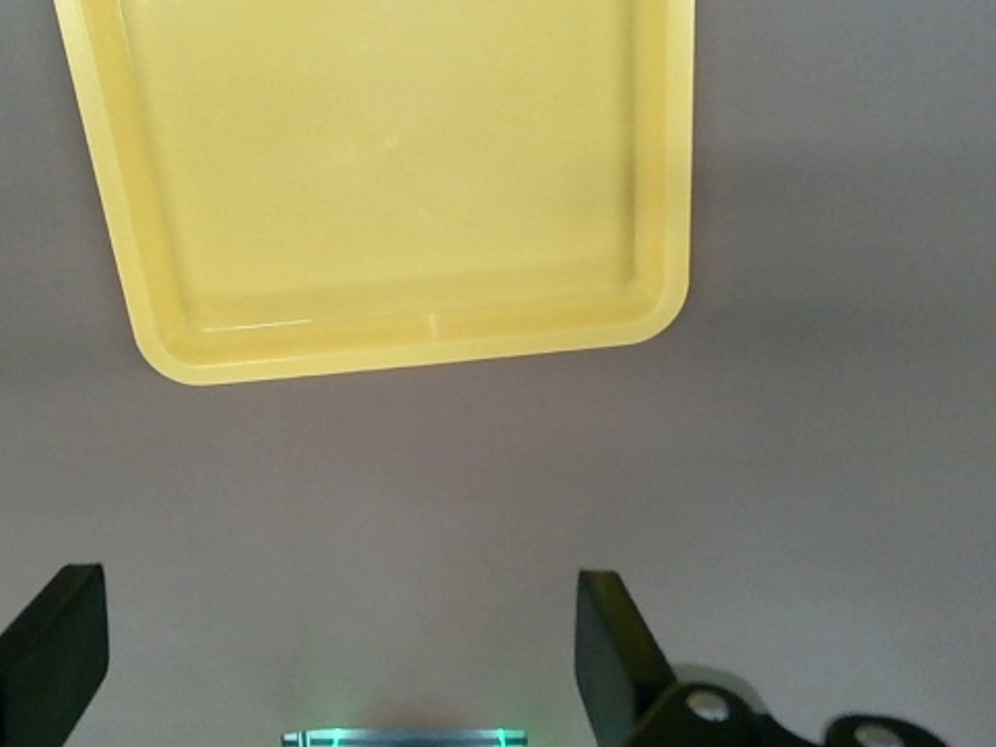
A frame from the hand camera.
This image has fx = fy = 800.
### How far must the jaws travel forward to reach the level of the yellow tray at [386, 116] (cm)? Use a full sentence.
The along-axis distance from the fingertips to the yellow tray at [386, 116] works out to 31.6 cm.

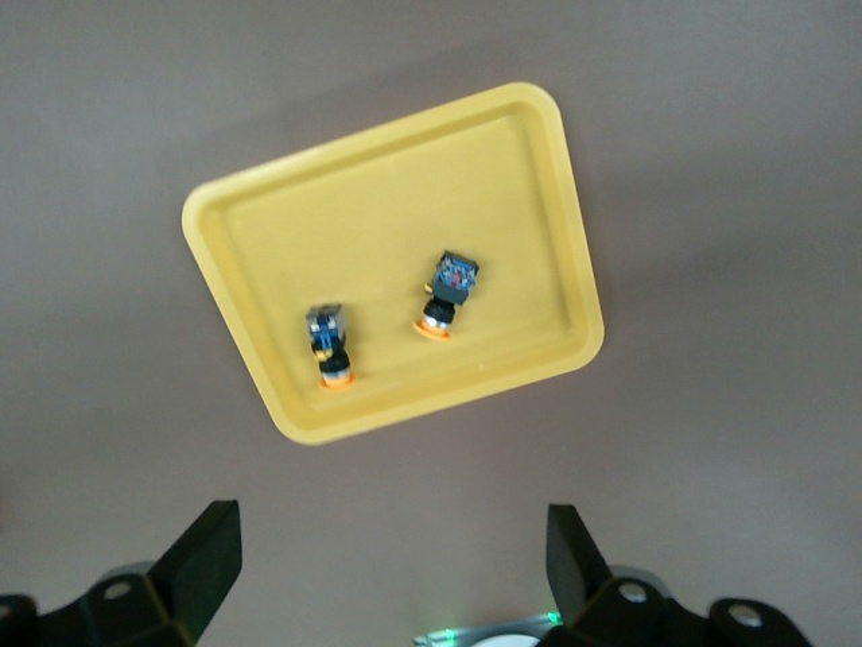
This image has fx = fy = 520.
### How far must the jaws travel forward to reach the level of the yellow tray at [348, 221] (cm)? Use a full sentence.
The along-axis distance from the fingertips to the yellow tray at [348, 221] works out to 33.1 cm.

